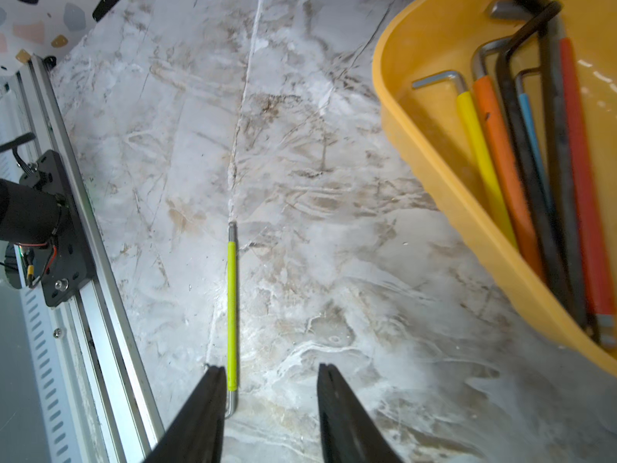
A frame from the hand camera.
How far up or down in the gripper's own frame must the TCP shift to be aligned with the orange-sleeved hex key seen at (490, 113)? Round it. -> 7 centimeters up
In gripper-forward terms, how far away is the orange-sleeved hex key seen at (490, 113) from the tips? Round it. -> 15 centimeters
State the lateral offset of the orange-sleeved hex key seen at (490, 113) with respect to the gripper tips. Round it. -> 17 centimeters to the right
